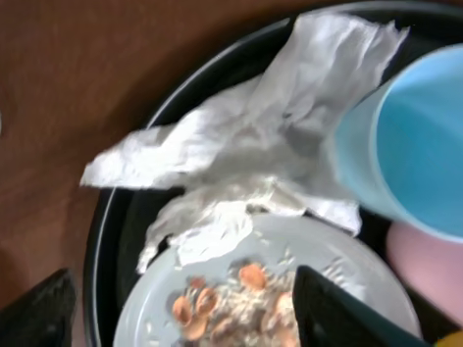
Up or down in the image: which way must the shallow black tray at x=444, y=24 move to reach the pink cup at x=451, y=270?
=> down
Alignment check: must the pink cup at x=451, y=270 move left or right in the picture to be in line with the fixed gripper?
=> left
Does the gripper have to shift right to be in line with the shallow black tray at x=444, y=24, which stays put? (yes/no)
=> yes
